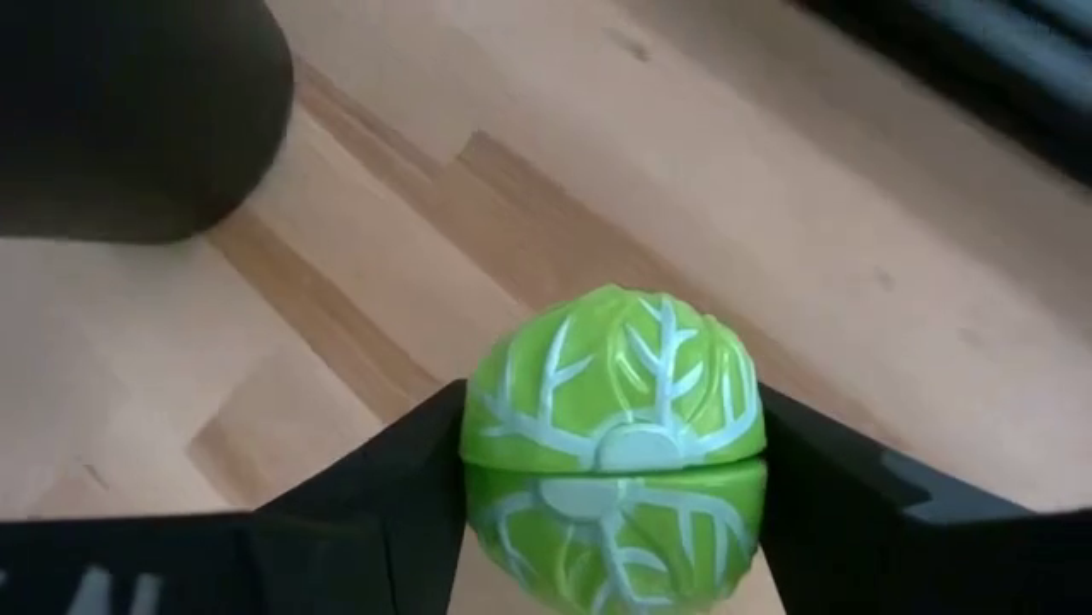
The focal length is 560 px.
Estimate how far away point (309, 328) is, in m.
0.144
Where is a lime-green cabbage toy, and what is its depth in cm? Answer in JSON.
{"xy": [616, 434], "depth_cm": 7.4}
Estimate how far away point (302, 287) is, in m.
0.146
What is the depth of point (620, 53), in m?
0.141
